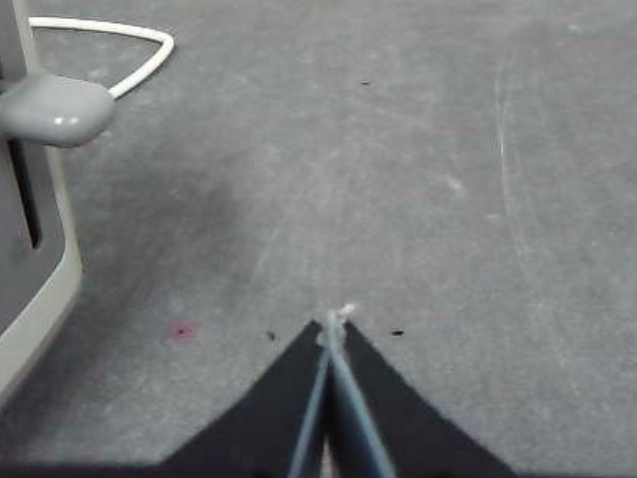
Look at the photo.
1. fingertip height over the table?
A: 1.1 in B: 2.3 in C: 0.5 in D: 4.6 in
D
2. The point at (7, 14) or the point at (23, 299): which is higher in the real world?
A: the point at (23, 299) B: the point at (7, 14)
B
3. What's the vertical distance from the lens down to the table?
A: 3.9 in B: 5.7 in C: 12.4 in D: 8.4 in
D
